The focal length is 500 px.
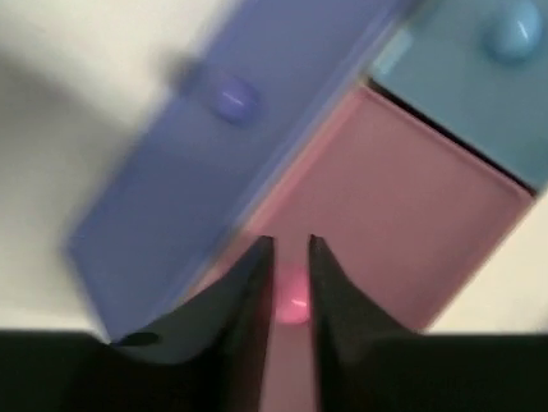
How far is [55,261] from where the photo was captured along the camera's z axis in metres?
0.258

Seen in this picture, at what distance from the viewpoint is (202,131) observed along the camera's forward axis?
0.223 m

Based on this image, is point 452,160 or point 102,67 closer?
point 452,160

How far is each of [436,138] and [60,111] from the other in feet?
0.497

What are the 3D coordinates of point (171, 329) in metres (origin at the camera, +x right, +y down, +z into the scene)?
(-0.016, 0.020, 0.082)

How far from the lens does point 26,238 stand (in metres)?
0.240

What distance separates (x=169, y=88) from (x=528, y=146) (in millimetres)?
159

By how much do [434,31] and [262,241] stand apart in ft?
0.324

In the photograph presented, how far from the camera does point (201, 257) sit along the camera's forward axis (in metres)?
0.205

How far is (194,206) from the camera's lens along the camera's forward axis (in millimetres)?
215

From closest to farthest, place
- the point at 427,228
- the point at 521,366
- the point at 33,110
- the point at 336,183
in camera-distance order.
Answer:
the point at 521,366 → the point at 427,228 → the point at 336,183 → the point at 33,110

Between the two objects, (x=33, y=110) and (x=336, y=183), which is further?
(x=33, y=110)

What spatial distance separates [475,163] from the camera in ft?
0.502

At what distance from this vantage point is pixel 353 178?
178mm

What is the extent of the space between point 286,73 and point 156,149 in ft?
0.242

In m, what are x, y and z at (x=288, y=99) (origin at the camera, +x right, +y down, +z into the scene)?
(0.006, -0.043, 0.200)

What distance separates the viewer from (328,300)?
0.095 m

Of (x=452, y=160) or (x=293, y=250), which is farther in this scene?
(x=293, y=250)

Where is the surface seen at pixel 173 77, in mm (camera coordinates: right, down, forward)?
(-46, -59, 232)

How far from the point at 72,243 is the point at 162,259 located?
0.212 feet

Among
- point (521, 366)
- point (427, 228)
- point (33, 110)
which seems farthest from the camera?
point (33, 110)

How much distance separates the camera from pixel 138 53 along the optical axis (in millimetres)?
215
